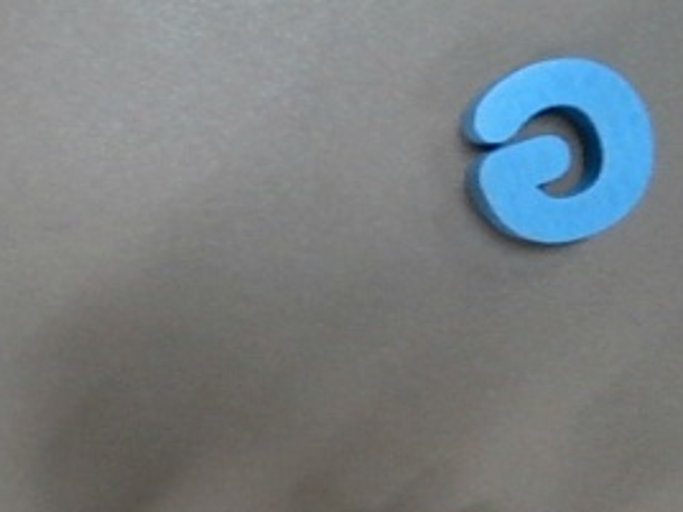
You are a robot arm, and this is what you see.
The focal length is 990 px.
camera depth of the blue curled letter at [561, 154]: 175 mm.
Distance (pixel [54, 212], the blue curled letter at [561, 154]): 89 mm.
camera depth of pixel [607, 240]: 184 mm.
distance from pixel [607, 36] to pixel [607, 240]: 36 mm.
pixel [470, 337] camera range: 182 mm.
